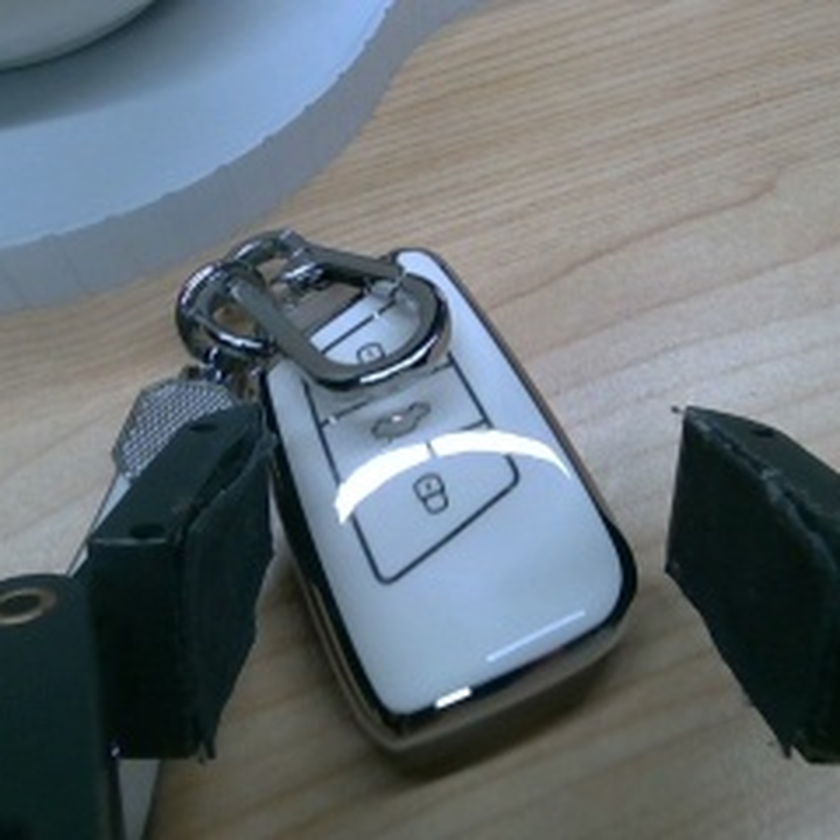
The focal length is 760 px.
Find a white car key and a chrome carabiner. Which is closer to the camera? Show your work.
White car key: pixel (467, 568), depth ≈ 9.4 cm
Chrome carabiner: pixel (232, 281), depth ≈ 11.6 cm
Compare the depths: 9.4 < 11.6
Closer to the camera: white car key
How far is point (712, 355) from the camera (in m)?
0.126
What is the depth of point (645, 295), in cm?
13.2
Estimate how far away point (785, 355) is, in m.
0.126
